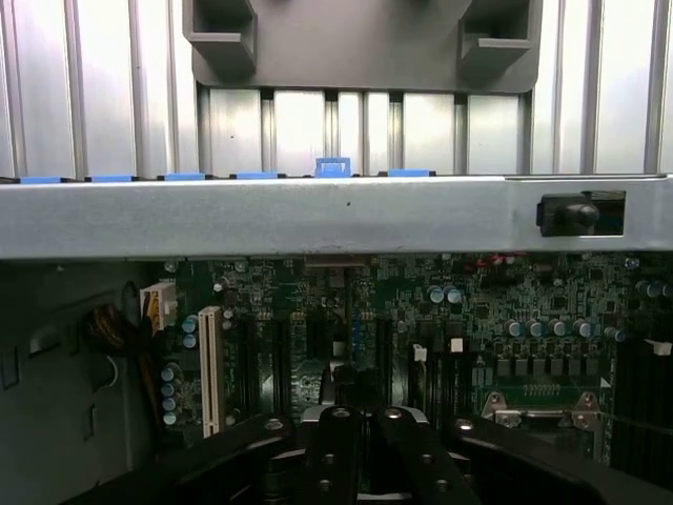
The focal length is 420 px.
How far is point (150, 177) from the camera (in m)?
0.260
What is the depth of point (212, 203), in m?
0.092
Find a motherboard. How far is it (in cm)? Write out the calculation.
Position in the image: (508, 337)
Edge pixels: (162, 345), (615, 357)
Size in the image = sqrt((615 - 162)^2 + (357 - 345)^2) = 453 px
Physical size ≈ 27.4 cm
Depth = focal length * physical size / size in the image = 420 * 27.4 / 453 = 25.4 cm
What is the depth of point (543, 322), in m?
0.244
